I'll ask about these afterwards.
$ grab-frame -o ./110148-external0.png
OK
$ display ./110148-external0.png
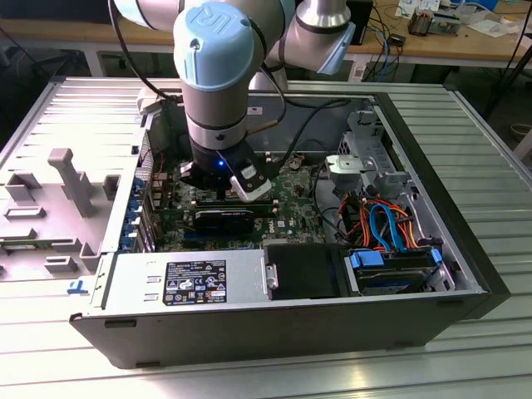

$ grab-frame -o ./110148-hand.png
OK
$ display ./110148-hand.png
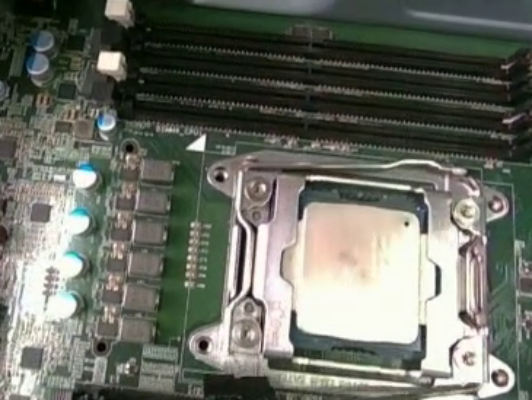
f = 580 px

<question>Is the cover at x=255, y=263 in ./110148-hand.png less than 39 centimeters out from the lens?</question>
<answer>yep</answer>
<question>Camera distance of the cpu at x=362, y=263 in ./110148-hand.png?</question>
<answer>19.1 centimeters</answer>
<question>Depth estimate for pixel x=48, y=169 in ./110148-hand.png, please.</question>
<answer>19.0 centimeters</answer>
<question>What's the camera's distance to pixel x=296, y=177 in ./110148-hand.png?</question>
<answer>19.4 centimeters</answer>
